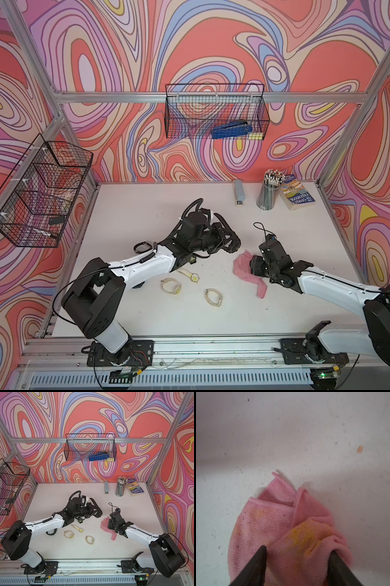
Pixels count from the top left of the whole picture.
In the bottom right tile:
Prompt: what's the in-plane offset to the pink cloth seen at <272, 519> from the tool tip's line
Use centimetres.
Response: left 2.9; up 0.1

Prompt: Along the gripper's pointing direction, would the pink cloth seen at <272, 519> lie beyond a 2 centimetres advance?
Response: Yes

